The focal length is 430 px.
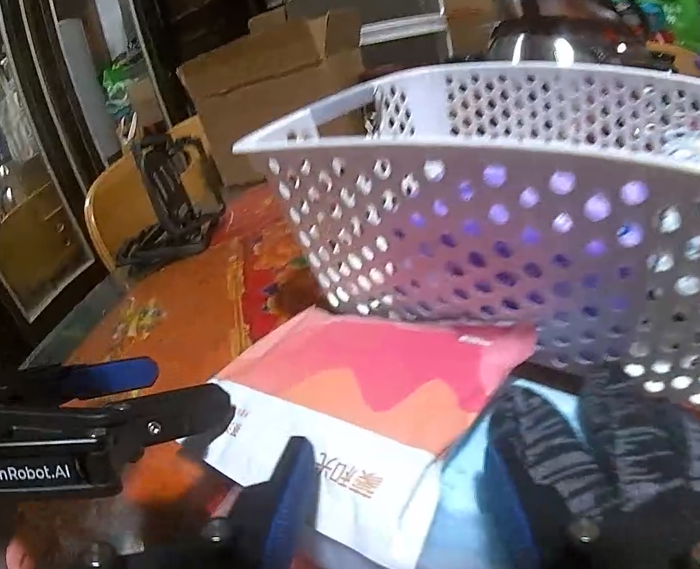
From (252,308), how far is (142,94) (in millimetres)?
1609

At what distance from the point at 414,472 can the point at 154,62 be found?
1053mm

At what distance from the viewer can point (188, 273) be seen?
405 mm

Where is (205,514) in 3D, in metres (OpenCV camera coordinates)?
(-0.076, 0.112, 0.181)

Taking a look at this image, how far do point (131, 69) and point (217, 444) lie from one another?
1.73 meters

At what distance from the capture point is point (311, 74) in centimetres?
44.7

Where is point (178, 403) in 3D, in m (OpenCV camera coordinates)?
(-0.066, 0.043, 0.146)

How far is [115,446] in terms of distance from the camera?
10.6 cm

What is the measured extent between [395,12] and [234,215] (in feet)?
1.20

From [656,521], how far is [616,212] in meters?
0.10

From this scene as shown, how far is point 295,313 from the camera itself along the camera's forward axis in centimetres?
29.7

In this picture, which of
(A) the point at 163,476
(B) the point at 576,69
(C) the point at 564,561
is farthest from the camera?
(B) the point at 576,69

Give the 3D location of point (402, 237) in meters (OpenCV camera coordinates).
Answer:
(0.022, -0.020, 0.180)

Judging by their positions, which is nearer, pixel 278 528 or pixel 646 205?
pixel 278 528

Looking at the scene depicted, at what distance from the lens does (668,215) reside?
99 millimetres

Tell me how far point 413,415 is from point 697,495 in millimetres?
103

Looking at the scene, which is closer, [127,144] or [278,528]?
[278,528]

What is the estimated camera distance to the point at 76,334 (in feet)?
1.26

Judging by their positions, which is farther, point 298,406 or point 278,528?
point 298,406

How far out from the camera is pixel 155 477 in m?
0.21

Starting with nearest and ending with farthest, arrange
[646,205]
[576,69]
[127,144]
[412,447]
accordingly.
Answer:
[646,205]
[412,447]
[576,69]
[127,144]

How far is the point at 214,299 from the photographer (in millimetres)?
347

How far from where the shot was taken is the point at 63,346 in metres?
0.38
